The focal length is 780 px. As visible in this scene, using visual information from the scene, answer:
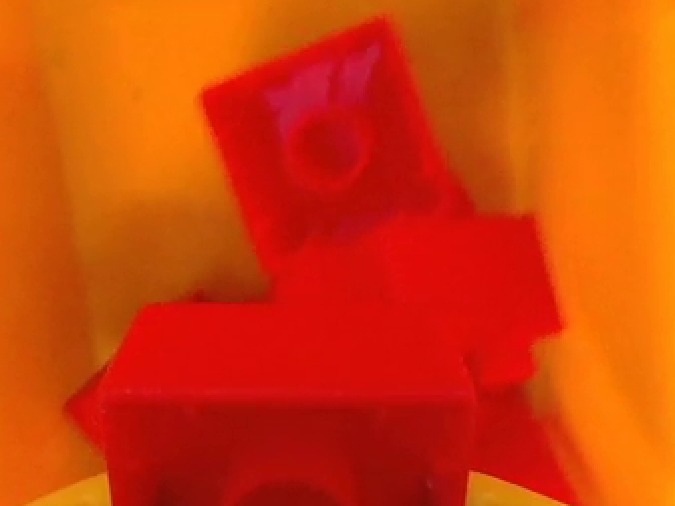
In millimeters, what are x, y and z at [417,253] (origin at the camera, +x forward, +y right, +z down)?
(116, 12, 0)

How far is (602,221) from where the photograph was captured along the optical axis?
120mm

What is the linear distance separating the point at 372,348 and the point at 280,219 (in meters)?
0.058

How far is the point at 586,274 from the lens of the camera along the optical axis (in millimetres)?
128

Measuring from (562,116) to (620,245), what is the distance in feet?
0.099

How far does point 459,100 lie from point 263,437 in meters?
0.113

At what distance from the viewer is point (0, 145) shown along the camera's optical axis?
0.450 ft

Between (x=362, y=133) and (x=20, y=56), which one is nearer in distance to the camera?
(x=362, y=133)

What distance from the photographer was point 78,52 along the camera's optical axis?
0.527 ft

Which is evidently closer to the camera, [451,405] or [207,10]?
[451,405]

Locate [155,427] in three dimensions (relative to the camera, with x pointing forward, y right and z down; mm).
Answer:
(64, -15, 14)

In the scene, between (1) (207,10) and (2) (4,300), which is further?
(1) (207,10)

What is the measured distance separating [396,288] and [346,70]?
35 millimetres

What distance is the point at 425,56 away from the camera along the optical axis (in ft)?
0.527

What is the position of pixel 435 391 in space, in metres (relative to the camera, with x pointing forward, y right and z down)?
(0.065, 0.008, 0.011)

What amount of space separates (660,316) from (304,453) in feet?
0.186

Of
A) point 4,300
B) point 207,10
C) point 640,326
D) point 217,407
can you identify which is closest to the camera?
point 217,407

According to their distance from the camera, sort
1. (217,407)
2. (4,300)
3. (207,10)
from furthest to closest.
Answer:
1. (207,10)
2. (4,300)
3. (217,407)

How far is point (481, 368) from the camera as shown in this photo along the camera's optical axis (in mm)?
122

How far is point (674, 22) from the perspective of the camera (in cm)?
9.0

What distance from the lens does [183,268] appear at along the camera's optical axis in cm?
17.2

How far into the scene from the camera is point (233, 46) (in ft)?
0.526
